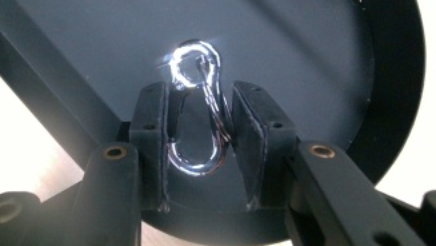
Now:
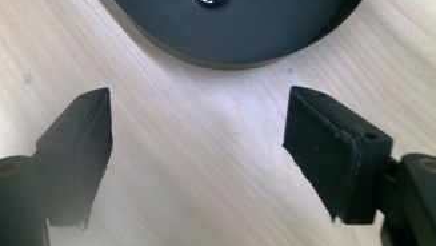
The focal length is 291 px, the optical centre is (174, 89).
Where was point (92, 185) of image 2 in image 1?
on the gripper
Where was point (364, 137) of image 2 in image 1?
on the gripper
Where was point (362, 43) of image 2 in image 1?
hidden
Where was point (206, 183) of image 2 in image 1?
out of view
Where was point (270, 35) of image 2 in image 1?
hidden
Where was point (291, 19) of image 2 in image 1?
hidden
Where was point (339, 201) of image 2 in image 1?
on the gripper
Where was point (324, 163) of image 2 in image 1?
on the gripper
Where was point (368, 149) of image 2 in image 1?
on the gripper
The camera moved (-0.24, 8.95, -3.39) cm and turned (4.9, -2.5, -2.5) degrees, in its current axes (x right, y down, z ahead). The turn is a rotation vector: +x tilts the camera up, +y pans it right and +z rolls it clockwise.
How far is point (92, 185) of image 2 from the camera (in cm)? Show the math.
Match in image 1: it moves with the camera, so can't triangulate
Depth ≈ 8.0 cm
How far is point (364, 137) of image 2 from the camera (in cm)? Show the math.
Match in image 1: it moves with the camera, so can't triangulate
Depth ≈ 6.8 cm
